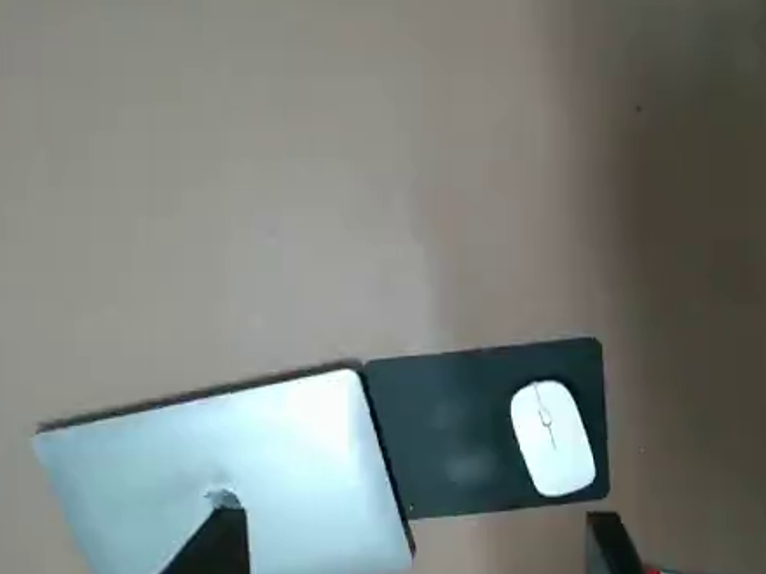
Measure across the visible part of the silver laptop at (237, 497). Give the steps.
Actual span ≈ 30.2 cm
Endpoints: (73, 532), (384, 467)
Apparent span = √((384 − 73)² + (532 − 467)²) = 318 px
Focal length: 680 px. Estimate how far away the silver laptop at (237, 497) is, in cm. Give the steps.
Distance from the camera = focal length × actual span / apparent span = 680 × 30.2 / 318 = 64.6 cm
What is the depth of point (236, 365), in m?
0.592
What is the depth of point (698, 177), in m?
0.547
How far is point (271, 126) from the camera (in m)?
0.533
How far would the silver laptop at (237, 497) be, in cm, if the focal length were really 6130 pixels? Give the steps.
Distance from the camera = focal length × actual span / apparent span = 6130 × 30.2 / 318 = 582.2 cm
